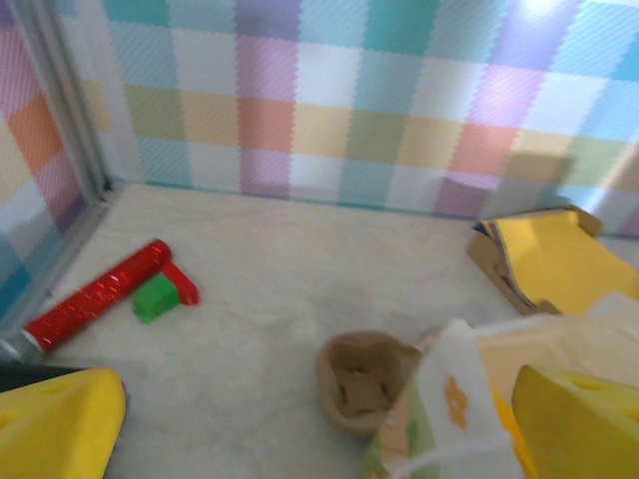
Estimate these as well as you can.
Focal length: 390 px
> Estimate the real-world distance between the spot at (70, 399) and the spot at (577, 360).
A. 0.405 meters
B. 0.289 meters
B. 0.289 meters
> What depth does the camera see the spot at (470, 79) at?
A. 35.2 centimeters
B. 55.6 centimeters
B. 55.6 centimeters
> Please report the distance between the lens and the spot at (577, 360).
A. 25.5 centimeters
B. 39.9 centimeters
A. 25.5 centimeters
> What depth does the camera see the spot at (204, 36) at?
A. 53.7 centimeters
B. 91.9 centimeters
A. 53.7 centimeters
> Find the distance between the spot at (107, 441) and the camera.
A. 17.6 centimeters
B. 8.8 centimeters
B. 8.8 centimeters
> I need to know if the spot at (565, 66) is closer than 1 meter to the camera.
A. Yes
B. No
A. Yes
